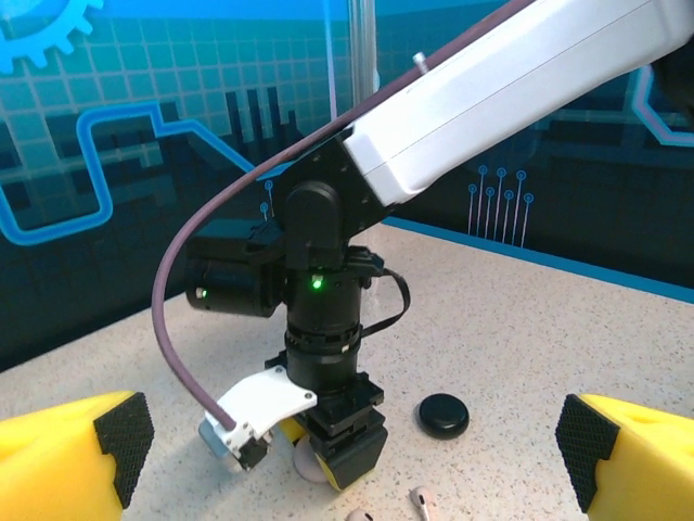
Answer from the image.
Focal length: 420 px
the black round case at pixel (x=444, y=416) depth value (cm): 40
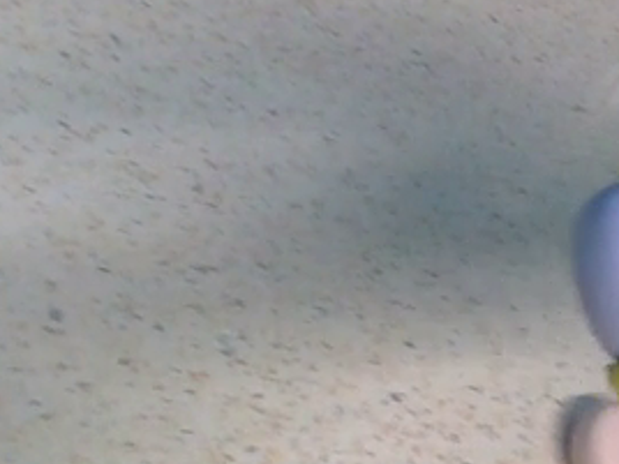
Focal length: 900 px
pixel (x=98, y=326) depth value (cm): 33
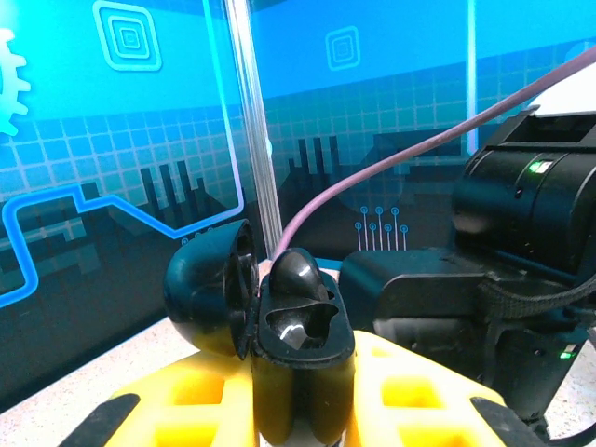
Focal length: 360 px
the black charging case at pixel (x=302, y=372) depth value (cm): 6
